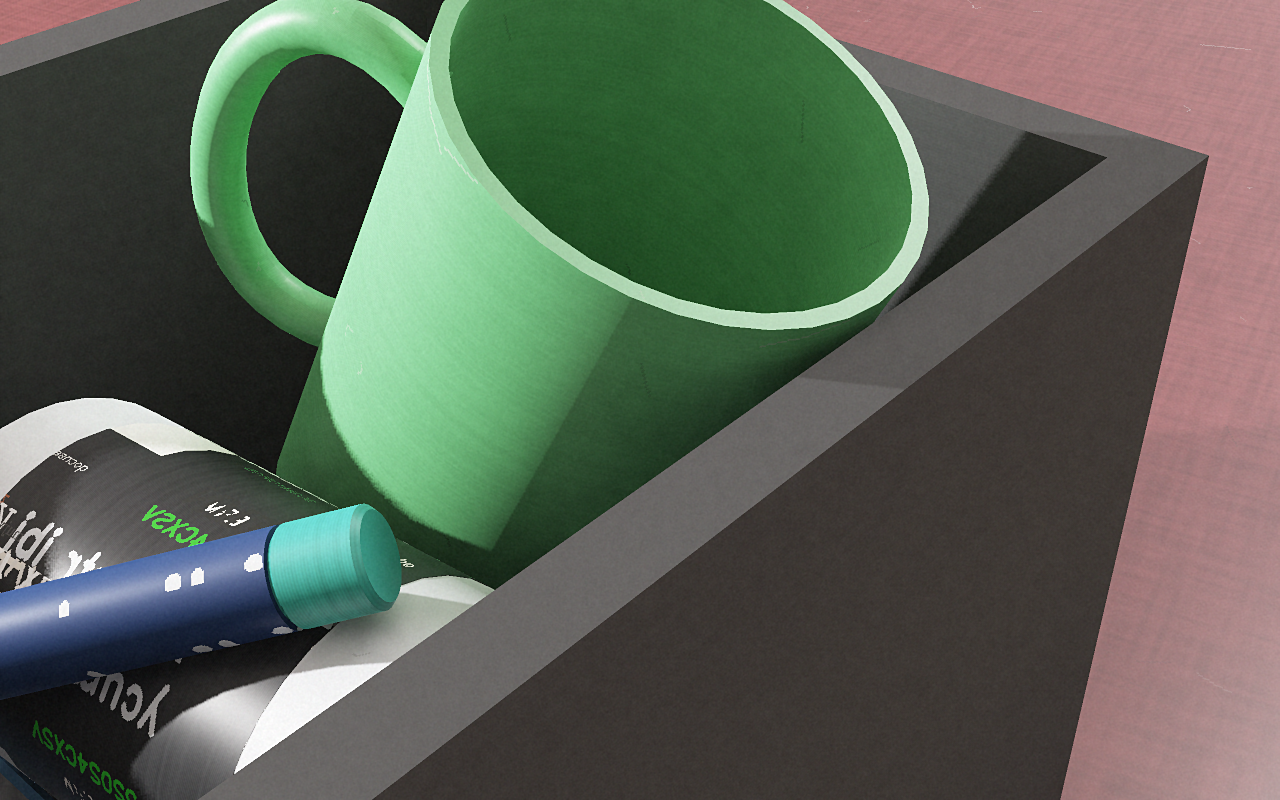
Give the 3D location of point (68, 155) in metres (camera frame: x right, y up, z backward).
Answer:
(-0.114, 0.049, -0.342)

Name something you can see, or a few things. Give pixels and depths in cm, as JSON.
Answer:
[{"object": "mug", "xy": [509, 324], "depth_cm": 24.9}]

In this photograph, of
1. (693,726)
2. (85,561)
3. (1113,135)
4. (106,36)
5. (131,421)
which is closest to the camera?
(693,726)

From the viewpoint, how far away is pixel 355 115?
0.400 meters

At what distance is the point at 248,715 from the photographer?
9.14 inches

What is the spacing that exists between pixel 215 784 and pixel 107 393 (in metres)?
0.161

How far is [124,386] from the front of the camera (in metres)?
0.376

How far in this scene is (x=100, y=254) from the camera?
35.7cm

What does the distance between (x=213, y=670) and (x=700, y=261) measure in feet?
0.439

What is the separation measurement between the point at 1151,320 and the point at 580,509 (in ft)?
0.385

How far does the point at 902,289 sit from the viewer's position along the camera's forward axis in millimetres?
348

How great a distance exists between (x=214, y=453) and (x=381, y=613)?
60 millimetres

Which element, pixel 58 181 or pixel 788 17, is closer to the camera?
pixel 788 17

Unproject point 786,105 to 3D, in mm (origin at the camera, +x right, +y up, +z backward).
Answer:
(26, 52, -301)

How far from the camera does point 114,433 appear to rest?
0.283 metres

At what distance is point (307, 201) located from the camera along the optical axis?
39.8 cm

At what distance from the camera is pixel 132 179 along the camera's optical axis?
1.169 ft

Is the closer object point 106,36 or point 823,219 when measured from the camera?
point 823,219
